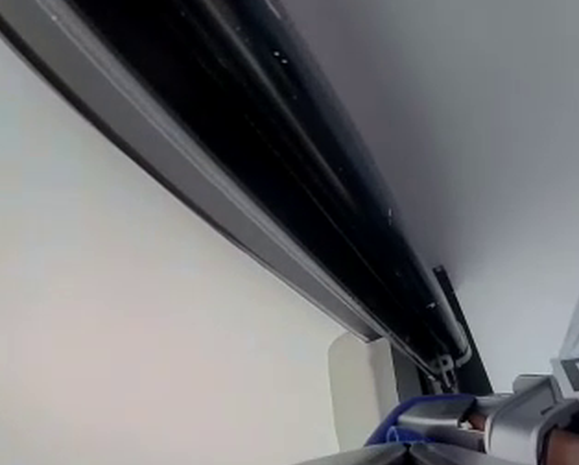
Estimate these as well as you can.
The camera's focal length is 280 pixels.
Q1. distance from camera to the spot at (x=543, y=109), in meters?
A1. 0.191 meters

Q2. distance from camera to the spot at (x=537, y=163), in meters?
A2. 0.224 meters

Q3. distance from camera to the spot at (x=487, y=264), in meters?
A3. 0.331 meters

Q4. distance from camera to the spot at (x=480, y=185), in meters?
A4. 0.256 meters

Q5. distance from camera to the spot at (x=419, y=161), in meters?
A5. 0.254 meters

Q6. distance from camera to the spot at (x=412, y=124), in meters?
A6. 0.233 meters

